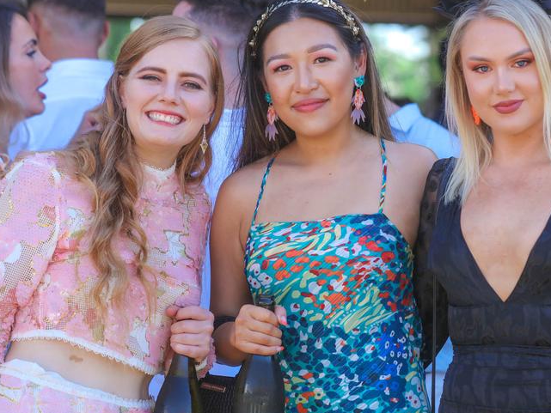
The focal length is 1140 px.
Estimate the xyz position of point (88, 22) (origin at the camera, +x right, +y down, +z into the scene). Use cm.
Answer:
(-76, -74, 463)

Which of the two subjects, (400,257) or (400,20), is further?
(400,20)

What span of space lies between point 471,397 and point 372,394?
10.5 inches

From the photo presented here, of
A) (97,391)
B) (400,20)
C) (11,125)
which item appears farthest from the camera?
(400,20)

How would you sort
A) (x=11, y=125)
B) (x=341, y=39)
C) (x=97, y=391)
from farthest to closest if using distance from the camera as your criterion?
(x=11, y=125) > (x=341, y=39) > (x=97, y=391)

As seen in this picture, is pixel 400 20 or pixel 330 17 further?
pixel 400 20

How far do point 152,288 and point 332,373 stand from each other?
479mm

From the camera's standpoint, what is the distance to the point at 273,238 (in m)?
2.81

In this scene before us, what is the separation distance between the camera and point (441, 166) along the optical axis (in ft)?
9.25

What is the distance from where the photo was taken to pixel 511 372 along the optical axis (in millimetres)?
2480

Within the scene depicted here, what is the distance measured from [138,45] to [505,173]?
93cm

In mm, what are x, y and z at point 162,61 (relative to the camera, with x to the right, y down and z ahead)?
(-271, -346, 2729)

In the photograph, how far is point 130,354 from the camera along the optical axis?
2.55 m

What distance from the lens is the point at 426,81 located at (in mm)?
7674

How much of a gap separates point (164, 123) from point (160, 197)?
179mm

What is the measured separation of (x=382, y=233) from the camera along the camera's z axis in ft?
9.05

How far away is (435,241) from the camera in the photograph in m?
2.65

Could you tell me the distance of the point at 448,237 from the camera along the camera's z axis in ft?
8.60

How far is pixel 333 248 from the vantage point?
8.99ft

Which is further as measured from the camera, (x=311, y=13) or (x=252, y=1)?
(x=252, y=1)

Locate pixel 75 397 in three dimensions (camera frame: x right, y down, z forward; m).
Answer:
(-0.44, 0.42, 2.48)

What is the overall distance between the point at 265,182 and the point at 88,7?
77.3 inches

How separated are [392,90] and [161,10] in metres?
2.62
